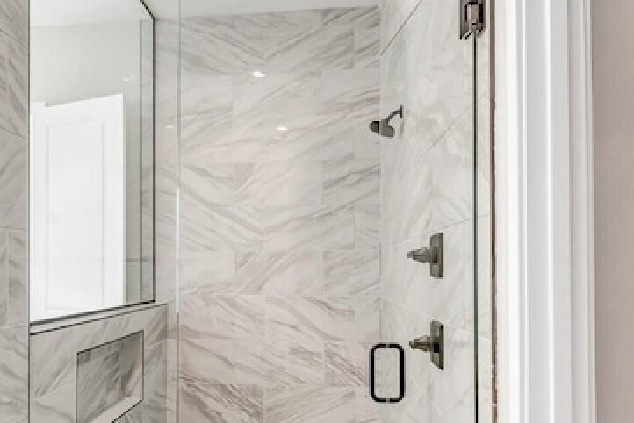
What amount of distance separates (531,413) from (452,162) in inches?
23.5

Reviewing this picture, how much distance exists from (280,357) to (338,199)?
93 cm

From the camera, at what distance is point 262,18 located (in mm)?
3176

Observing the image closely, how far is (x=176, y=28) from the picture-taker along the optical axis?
2.19m

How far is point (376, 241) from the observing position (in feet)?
9.92

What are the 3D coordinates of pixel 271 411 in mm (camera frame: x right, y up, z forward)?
(-258, -1119, 2943)

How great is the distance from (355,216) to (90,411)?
1.82m

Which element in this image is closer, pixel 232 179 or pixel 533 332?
pixel 533 332

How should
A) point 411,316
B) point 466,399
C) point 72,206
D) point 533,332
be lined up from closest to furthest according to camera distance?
1. point 533,332
2. point 466,399
3. point 72,206
4. point 411,316

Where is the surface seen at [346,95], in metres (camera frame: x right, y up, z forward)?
(0.15, 0.62, 3.11)

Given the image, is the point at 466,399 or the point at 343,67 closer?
the point at 466,399

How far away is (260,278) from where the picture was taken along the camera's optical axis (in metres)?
3.03

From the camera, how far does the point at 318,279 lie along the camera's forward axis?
3021 mm

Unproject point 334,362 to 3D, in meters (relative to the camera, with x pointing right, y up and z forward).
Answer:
(0.09, -0.84, 2.98)

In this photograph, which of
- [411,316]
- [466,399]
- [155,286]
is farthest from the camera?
[155,286]

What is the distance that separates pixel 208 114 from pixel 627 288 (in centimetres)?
250

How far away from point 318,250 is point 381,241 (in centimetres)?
35

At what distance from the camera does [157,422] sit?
7.59 feet

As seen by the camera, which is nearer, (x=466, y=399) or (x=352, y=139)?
(x=466, y=399)

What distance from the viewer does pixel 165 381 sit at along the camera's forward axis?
7.87 ft

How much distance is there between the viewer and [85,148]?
167 cm

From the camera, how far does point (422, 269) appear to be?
1.67m

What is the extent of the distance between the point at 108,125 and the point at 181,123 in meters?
1.18
